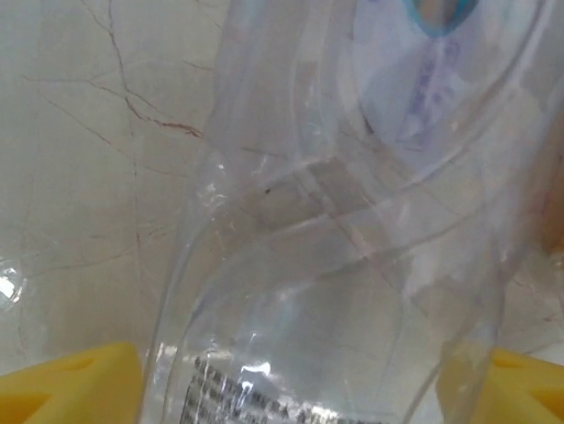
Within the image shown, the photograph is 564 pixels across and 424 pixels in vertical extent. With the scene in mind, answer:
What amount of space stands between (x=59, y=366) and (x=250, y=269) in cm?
4.1

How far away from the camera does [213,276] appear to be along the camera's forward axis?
0.101 m

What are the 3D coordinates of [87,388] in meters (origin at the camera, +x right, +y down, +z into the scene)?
(-0.031, 0.028, 0.070)

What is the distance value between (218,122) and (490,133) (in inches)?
2.71

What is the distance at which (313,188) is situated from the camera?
0.337 ft

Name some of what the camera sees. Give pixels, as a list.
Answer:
- clear bottle [356,210]

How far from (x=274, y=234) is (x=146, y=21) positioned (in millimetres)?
53

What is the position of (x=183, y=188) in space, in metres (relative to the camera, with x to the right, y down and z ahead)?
(-0.022, -0.005, 0.097)

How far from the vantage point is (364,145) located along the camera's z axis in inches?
4.05

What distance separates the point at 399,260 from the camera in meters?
0.105

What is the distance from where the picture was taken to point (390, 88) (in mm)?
101

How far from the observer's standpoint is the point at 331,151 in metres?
0.102

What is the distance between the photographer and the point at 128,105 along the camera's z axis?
0.298 feet

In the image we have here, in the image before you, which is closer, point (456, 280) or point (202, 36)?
point (202, 36)

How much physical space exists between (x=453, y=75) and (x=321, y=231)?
50mm

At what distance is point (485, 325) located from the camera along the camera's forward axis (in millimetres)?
120
